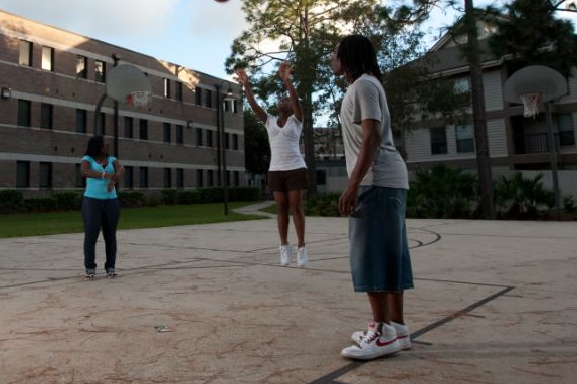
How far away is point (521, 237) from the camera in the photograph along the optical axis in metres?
10.8

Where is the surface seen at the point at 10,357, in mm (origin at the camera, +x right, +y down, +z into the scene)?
(-1511, 893, 3095)

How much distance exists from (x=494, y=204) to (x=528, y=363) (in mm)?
16180

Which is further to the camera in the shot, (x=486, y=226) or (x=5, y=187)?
(x=5, y=187)

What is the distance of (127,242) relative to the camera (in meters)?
10.2

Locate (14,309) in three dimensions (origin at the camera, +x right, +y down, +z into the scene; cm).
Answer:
(-209, 89, 430)

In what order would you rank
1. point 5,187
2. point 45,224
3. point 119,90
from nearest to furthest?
point 45,224 → point 119,90 → point 5,187

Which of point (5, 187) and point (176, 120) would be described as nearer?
point (5, 187)

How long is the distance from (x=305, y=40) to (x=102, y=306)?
948 inches

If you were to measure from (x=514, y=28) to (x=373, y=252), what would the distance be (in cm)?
1909

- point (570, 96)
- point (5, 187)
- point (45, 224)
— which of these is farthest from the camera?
point (570, 96)

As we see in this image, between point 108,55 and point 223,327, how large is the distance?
1414 inches

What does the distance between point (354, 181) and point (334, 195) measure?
23.1 meters

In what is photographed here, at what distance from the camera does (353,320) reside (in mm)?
4187

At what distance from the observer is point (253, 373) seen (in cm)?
299

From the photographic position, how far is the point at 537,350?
3.55m

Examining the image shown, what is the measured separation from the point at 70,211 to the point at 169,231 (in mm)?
18156

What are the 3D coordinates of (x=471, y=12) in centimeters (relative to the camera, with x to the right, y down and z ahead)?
(548, -560, 1868)

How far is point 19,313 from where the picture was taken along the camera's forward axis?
164 inches

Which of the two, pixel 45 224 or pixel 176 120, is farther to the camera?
pixel 176 120

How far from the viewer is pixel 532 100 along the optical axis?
21.3 metres

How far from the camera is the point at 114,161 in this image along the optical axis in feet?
20.5

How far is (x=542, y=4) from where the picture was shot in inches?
783
